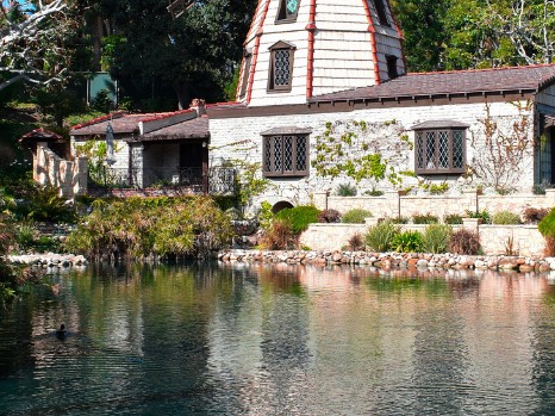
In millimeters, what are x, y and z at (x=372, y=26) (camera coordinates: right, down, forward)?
(3796, -7250, 36536)

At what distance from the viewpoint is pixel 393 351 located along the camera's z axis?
15.0 m

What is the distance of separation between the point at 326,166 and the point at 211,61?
19550 mm

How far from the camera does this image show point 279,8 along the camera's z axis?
37606 mm

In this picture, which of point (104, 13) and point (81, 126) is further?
point (104, 13)

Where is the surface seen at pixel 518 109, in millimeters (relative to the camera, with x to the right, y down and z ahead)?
(8354, -3425, 31473)

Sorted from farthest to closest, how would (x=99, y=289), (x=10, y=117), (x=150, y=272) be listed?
(x=10, y=117)
(x=150, y=272)
(x=99, y=289)

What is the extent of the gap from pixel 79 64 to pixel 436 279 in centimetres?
3080

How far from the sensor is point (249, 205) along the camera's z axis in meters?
37.2

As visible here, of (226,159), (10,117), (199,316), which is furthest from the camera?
(10,117)

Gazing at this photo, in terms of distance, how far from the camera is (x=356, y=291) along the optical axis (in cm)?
2311

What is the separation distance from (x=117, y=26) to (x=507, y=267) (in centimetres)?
3228

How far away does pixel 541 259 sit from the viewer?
2755 cm

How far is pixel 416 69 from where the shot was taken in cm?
5038

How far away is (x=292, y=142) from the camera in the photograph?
3629cm

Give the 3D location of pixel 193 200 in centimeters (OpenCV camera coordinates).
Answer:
(-306, -27, 3388)

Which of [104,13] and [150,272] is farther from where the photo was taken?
[104,13]

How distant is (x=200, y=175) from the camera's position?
4250cm

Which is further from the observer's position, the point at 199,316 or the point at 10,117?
the point at 10,117

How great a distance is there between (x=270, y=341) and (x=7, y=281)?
4.54 meters

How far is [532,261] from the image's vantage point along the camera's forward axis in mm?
27598

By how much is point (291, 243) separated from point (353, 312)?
14094mm

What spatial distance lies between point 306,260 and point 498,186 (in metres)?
7.27
